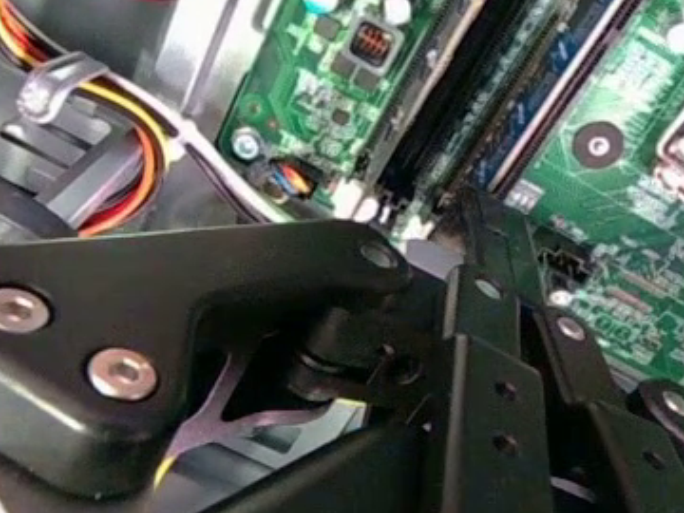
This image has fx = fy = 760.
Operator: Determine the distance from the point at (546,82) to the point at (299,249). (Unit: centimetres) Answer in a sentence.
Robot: The real-world distance between the point at (546,82) and the point at (299,249) is approximately 8.4 cm.
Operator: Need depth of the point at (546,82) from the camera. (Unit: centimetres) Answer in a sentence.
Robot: The point at (546,82) appears at a camera distance of 16.4 cm.
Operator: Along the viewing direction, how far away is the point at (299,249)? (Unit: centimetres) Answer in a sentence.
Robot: From the viewpoint of this photo, the point at (299,249) is 10.9 cm away.
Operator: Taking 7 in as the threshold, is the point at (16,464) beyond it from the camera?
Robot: Nope.
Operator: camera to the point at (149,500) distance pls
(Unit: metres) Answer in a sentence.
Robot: Looking through the camera, the point at (149,500) is about 0.077 m away.
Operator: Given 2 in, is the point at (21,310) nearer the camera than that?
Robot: Nope.
